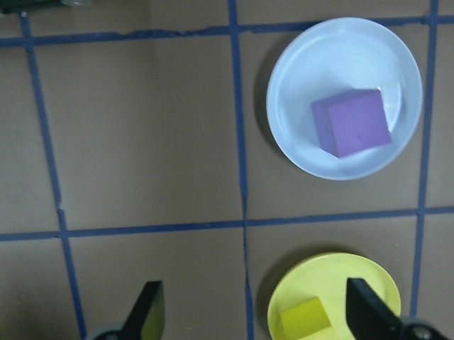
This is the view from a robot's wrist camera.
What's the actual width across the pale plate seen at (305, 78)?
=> approx. 0.189 m
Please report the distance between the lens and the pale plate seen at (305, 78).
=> approx. 0.393 m
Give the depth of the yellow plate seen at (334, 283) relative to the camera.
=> approx. 0.456 m
